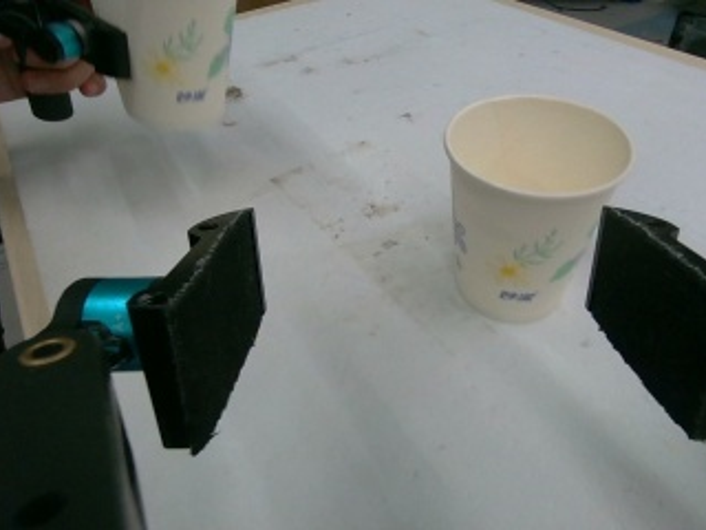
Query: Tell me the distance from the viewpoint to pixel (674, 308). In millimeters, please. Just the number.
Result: 80
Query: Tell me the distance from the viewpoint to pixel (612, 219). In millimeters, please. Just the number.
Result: 97
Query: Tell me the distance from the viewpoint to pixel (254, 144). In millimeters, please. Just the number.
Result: 350
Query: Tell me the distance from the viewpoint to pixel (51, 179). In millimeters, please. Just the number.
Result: 339
